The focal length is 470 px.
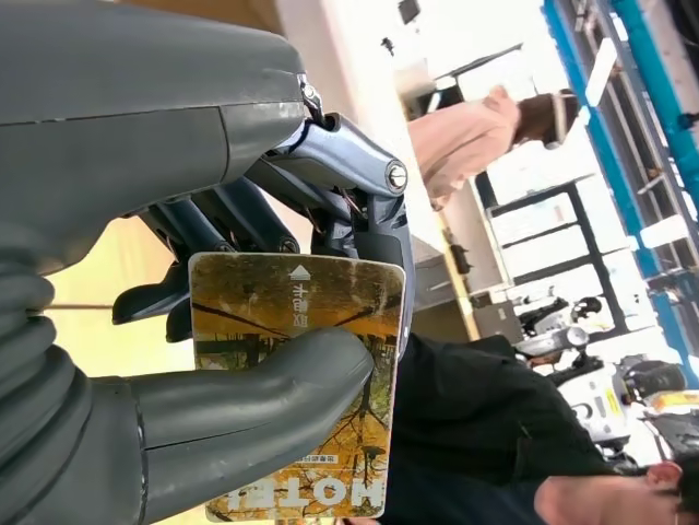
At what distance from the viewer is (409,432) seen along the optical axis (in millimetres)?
892

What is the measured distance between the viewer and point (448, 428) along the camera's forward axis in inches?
34.00

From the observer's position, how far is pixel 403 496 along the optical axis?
900 mm

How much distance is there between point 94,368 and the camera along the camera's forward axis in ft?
1.289
